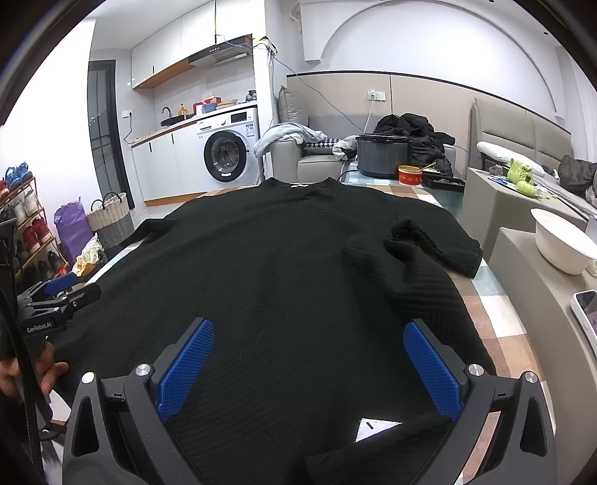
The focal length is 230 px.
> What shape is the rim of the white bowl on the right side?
Round
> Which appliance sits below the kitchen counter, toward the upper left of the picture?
A washing machine
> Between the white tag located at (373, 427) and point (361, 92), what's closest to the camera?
white tag located at (373, 427)
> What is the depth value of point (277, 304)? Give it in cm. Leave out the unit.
25.5
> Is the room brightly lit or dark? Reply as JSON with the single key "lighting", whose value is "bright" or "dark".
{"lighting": "bright"}
